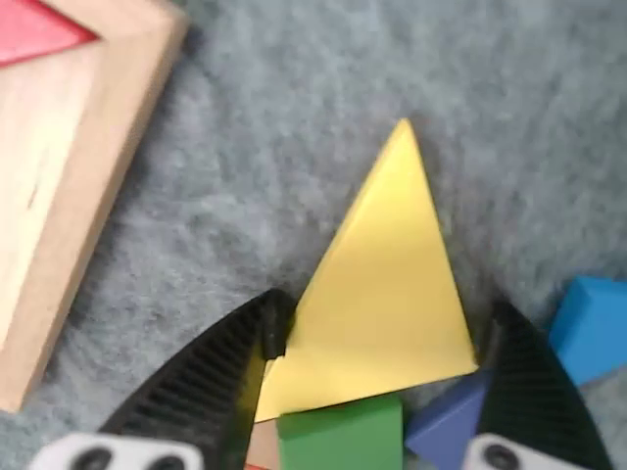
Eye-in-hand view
From where the picture was taken, the yellow triangle located at (392, 235) is about 3.9 inches away.
Of the point at (565, 399) and the point at (593, 378), the more distant from the viewpoint is the point at (593, 378).
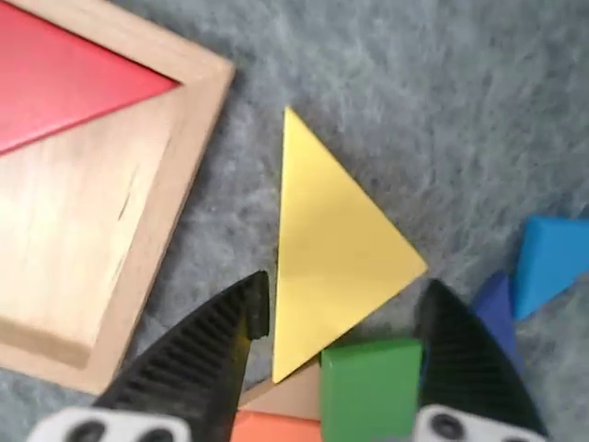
From where the picture was taken, the yellow triangle located at (331, 243) is about 5.1 inches away.
Of the point at (252, 369) and the point at (141, 73), the more distant from the viewpoint is the point at (252, 369).
